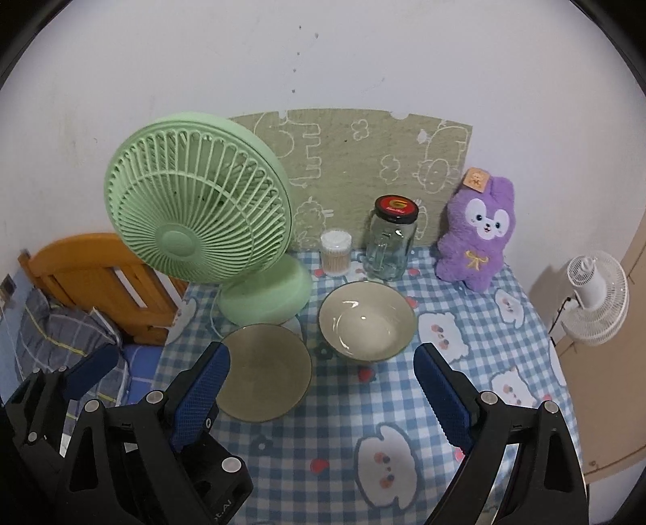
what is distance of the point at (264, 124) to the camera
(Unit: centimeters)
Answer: 32.9 cm or so.
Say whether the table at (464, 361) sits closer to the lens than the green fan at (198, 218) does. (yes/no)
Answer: no
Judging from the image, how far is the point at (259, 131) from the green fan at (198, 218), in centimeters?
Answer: 23.3 cm
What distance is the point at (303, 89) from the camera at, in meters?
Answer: It's 0.292 m away.
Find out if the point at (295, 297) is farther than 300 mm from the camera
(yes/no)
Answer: yes
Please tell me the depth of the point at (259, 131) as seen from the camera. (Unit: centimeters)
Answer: Looks like 33.7 cm.
